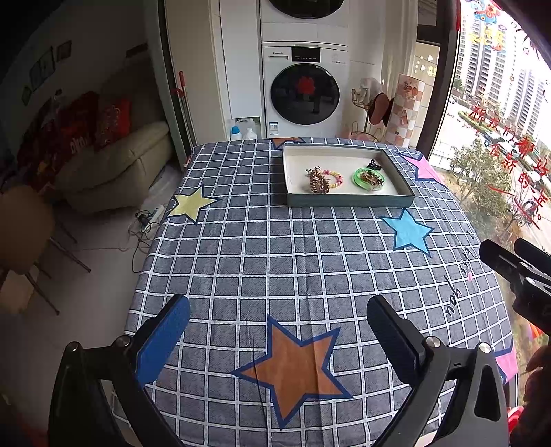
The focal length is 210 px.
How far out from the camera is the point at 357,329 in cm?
26.9

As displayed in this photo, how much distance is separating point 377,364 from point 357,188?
1.207 feet

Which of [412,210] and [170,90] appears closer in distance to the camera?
[412,210]

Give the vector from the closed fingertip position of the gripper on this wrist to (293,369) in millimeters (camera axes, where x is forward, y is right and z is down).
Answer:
(109, 21, 143)

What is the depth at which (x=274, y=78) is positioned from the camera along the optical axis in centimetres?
118.3

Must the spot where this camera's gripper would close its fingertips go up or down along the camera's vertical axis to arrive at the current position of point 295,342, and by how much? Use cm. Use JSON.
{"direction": "down", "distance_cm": 11.3}

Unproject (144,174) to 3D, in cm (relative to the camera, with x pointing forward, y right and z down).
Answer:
(100.8, -76.2, -34.5)

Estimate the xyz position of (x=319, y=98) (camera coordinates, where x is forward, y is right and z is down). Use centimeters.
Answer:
(127.7, 29.8, -98.0)

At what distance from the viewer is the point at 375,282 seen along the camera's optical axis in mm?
314

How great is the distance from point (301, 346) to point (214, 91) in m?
1.30

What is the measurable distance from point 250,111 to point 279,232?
1406 mm

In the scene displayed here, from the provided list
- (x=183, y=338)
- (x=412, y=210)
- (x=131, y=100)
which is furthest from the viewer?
(x=131, y=100)

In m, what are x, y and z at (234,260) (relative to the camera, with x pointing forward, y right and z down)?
(0.351, -0.072, 0.042)

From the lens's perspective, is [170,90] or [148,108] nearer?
[170,90]

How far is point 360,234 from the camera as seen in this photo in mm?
378

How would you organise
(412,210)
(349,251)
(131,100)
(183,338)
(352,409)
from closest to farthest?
(352,409) < (183,338) < (349,251) < (412,210) < (131,100)

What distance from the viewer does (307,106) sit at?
1332 mm

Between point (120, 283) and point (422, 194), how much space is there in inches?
54.60

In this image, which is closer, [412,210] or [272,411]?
[272,411]

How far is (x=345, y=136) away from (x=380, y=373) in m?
1.57

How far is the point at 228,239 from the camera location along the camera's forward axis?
380mm

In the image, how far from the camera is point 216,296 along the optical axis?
1.009 ft

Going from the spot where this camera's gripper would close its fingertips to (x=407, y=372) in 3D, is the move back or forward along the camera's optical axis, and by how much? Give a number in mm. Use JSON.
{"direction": "back", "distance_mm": 70}

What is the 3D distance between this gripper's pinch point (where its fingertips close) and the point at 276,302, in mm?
183

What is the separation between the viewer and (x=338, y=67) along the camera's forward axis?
1.09 metres

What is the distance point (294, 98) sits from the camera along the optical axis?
4.240 ft

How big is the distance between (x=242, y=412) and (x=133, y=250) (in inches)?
46.88
